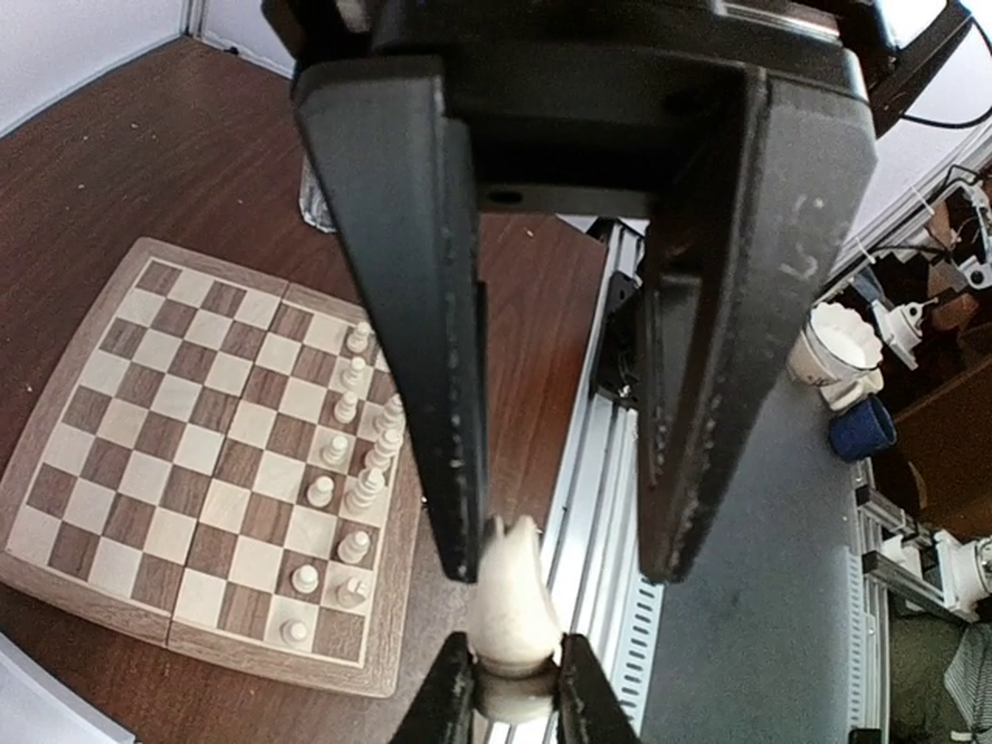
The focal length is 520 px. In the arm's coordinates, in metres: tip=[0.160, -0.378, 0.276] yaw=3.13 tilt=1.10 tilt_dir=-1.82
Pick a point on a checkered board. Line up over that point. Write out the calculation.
Checkered board: pixel (157, 518)
Spot straight below the gripper: (515, 657)
Offset right in the picture ≈ -0.136 m
Offset up in the picture ≈ 0.077 m
Picture right, in the arm's axes = (cos(yaw), sin(yaw)) = (cos(3.13), sin(3.13)) = (-1.000, 0.012)
Picture up, in the arm's axes = (-sin(yaw), cos(yaw)) = (-0.012, -1.000)
Move = offset right × picture right + offset up × picture up = -0.136 × (-1.000, 0.012) + 0.077 × (-0.012, -1.000) = (0.135, -0.079) m
Goal = tip + move = (0.160, -0.378) + (0.135, -0.079) = (0.295, -0.457) m
Distance to move = √(0.135² + (-0.079)²) = 0.156 m
Lined up before moving (within 0.02 m)? 0.156 ≥ 0.02, so no
